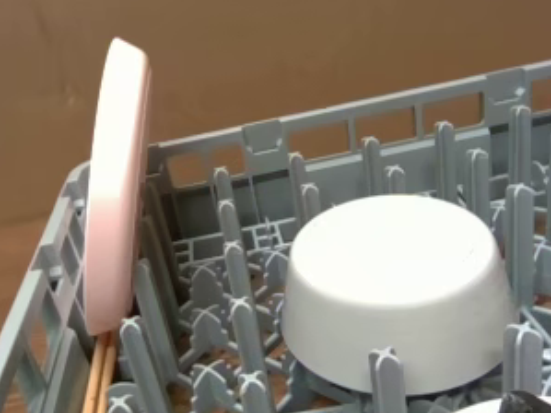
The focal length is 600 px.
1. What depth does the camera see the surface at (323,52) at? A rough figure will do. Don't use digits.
Sixty-three centimetres.
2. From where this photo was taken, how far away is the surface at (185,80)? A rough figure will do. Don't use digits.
Sixty-two centimetres.
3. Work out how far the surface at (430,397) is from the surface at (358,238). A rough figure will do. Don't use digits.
Eight centimetres.
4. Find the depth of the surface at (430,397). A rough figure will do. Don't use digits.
Twenty-seven centimetres.
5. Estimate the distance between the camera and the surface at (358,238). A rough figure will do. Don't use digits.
Thirty centimetres.
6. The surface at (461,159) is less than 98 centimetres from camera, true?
Yes.
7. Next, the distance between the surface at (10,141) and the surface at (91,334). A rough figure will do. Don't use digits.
Thirty-six centimetres.
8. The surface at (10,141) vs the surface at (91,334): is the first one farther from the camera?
Yes.
